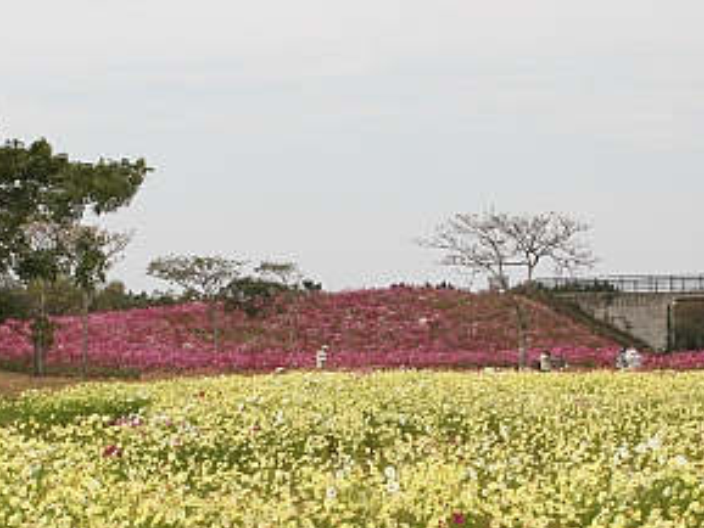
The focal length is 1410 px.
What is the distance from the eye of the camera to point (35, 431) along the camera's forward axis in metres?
18.2

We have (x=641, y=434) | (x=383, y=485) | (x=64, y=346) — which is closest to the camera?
(x=383, y=485)

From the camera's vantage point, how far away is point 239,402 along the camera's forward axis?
53.0 feet

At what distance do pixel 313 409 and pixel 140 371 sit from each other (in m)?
20.0

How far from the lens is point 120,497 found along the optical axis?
8366 mm

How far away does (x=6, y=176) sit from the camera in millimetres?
19799

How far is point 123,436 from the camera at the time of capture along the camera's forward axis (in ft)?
43.1

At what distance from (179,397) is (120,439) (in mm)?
5586

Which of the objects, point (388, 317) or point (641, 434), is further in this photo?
point (388, 317)

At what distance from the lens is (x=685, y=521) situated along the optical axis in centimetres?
828

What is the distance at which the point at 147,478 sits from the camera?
1070 cm

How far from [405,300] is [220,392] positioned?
29.7 metres

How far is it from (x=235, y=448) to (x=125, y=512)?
610 cm

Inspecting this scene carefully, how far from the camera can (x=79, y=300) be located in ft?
141

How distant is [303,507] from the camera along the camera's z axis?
8753 mm

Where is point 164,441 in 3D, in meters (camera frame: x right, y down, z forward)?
(-1.80, 1.71, 13.41)

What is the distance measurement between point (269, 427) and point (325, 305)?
108 ft

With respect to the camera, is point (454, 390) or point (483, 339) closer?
point (454, 390)

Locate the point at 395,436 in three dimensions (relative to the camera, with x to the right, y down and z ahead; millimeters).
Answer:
(412, 1642, 13367)

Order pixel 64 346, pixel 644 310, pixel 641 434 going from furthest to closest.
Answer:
pixel 644 310 → pixel 64 346 → pixel 641 434

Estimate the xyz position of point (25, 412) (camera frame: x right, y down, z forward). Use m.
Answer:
(-4.82, 2.19, 20.43)

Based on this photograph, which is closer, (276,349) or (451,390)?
(451,390)

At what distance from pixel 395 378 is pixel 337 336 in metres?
22.8
